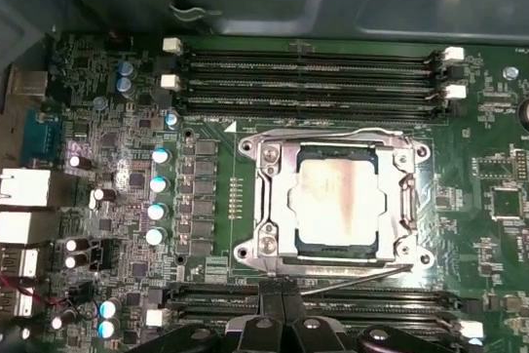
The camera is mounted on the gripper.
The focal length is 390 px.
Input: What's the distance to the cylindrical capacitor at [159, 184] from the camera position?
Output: Approximately 20 cm.
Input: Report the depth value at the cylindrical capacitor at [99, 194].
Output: The cylindrical capacitor at [99, 194] sits about 19 cm away.
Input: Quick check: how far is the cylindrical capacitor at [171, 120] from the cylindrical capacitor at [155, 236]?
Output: Around 6 cm, point to point.
